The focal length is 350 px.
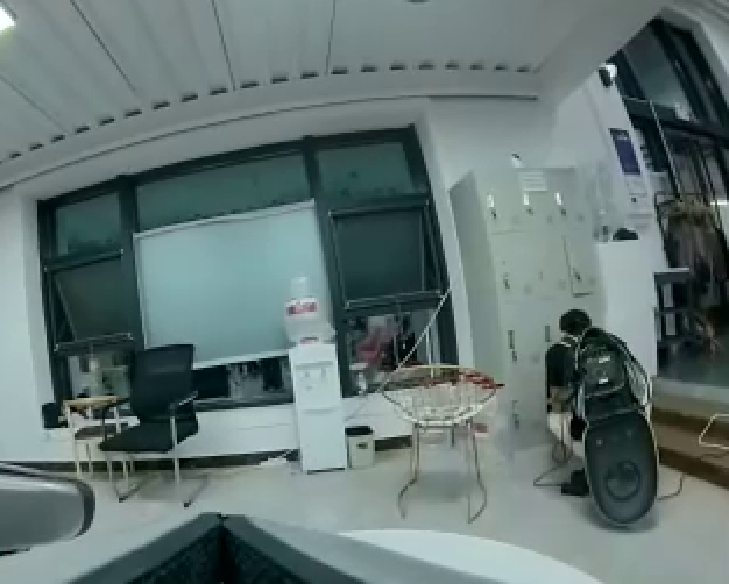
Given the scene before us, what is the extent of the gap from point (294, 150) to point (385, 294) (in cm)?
144.9

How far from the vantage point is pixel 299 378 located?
2.156 metres

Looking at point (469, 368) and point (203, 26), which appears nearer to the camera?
point (203, 26)

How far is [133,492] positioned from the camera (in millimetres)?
1682

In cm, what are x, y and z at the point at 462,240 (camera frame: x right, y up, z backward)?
(72.2, 37.6, -274.8)

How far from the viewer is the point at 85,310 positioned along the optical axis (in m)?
2.429

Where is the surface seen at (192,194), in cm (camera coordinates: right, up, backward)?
(-143.8, 90.6, -280.8)

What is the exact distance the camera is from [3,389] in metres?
1.832

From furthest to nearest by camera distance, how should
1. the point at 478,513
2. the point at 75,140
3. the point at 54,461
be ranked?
the point at 75,140 > the point at 54,461 > the point at 478,513

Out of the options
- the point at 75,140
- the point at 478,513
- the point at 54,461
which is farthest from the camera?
the point at 75,140

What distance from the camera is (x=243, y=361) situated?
2679 millimetres

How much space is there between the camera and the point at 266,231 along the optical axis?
9.423ft

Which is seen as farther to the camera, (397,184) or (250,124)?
(397,184)

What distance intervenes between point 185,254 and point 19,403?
1985 mm

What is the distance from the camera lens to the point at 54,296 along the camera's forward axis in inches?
92.18

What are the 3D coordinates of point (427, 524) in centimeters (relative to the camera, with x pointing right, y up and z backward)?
(35.8, -104.7, -149.7)

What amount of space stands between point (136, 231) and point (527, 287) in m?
3.055

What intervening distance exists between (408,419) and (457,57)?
109.27 inches

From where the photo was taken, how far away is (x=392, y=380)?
279.8cm

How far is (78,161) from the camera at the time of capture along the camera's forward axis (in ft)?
7.248

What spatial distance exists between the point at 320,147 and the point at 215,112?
95.4 cm

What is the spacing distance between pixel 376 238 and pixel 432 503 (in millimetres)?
2036

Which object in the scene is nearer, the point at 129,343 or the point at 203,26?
the point at 203,26
